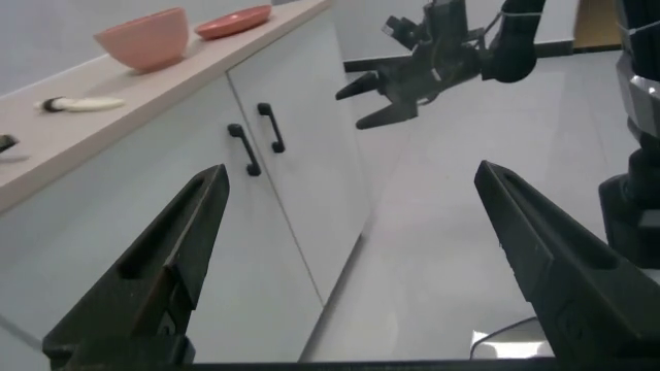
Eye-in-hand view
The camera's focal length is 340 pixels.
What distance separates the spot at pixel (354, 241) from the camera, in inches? 44.2 inches
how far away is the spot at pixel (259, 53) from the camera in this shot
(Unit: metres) 0.626 metres
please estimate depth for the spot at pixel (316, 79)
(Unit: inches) 32.3 inches
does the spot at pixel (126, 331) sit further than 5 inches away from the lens no
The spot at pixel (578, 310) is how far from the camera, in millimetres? 77 millimetres
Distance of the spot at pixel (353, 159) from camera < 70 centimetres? no
